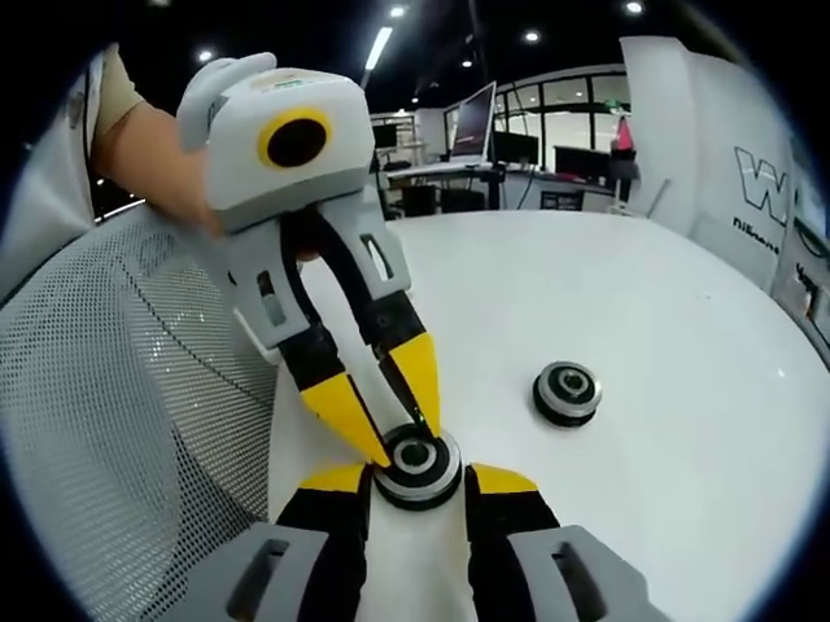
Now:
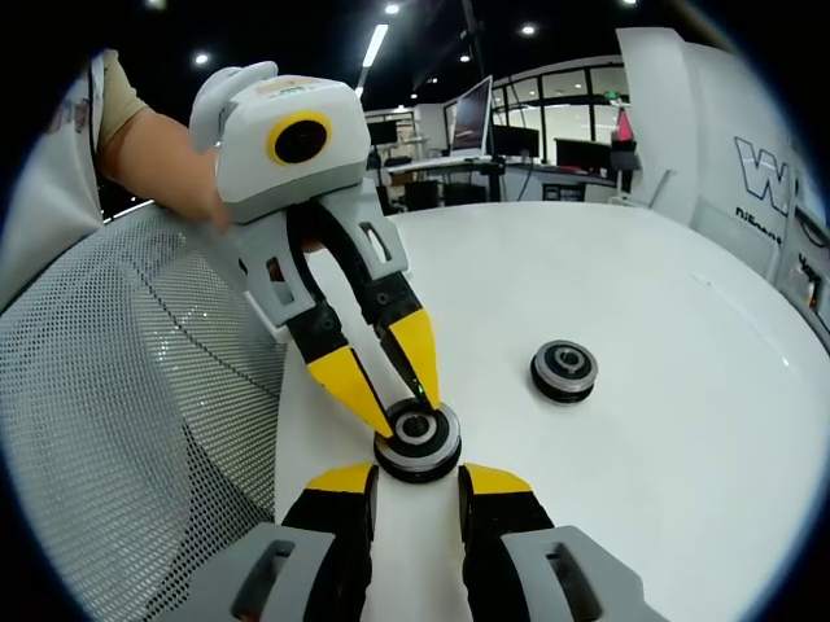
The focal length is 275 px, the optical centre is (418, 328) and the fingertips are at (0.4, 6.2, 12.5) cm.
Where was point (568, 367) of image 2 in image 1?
[572, 391]
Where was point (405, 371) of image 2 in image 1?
[405, 397]
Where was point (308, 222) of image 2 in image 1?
[303, 232]
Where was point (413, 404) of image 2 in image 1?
[412, 431]
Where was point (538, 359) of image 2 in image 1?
[542, 381]
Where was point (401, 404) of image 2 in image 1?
[400, 430]
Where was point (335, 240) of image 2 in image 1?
[332, 252]
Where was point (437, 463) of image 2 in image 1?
[436, 493]
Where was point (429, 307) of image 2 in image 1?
[431, 330]
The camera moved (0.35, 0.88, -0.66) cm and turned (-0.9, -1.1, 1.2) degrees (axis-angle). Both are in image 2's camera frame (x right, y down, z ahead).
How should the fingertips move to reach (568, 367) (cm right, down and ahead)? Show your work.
Match in image 1: (572, 391)
Lens distortion: too large to triangulate
Depth by eye: about 14.2 cm
Right of the camera: about 8.8 cm
Down from the camera: about 2.3 cm
Offset = (right, down, depth) - fingertips = (8.8, 2.3, 14.2) - (0.4, 6.2, 12.5) = (8.4, -3.9, 1.7) cm
Between the fingers? no
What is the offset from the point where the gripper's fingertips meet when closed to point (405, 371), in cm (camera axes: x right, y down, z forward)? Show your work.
Match in image 1: (405, 397)
Lens distortion: small
Without the rotation = (405, 397) rotated by (0.9, 1.1, -1.2) degrees = (412, 393)
Shift in y = 393 - 371 = 22 px
Pixels from centre = 393 - 328 = 65 px
Depth = (focal length * move down - pixels from centre * move ahead) / shift = (275 * 0.88 - 65 * (-0.66)) / 22 = (242 - (-42.9)) / 22 = 284.9 / 22 = 12.9 cm
Right of the camera = (x - centre x) * depth / focal length = (405 - 418) * 12.9 / 275 = -0.6 cm
Down from the camera = (y - centre y) * depth / focal length = (371 - 328) * 12.9 / 275 = 2.0 cm
Offset = (right, down, depth) - fingertips = (-0.6, 2.0, 12.9) - (0.4, 6.2, 12.5) = (-1.0, -4.2, 0.4) cm
Between the fingers? no
